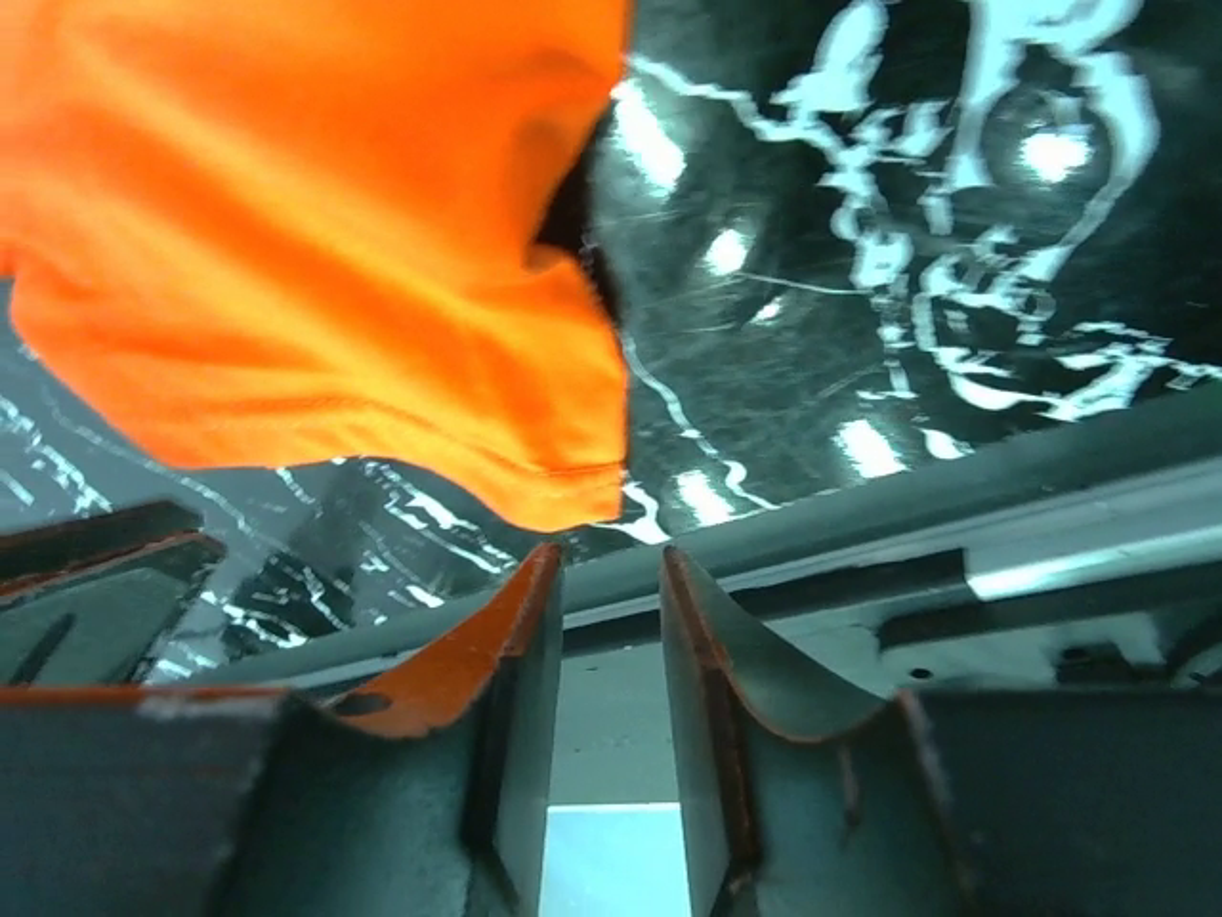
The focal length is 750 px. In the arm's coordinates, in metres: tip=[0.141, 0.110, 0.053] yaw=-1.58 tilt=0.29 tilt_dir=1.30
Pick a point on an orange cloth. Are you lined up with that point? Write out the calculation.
Orange cloth: pixel (312, 123)
Spot straight below the gripper: (666, 411)
Error right in the image ~ -0.063 m
Error up in the image ~ 0.069 m
Image right, in the arm's axes = (cos(yaw), sin(yaw)) = (cos(-1.58), sin(-1.58)) = (-0.009, -1.000)
Image up, in the arm's axes = (-sin(yaw), cos(yaw)) = (1.000, -0.009)
Move = error right * image right + error up * image up = -0.063 * (-0.009, -1.000) + 0.069 * (1.000, -0.009) = (0.070, 0.062) m
Target = tip + move = (0.141, 0.110) + (0.070, 0.062) = (0.211, 0.172) m
Length of the move = sqrt(0.070**2 + 0.062**2) = 0.094 m
Lined up (within 0.02 m)? 0.094 >= 0.02, so no
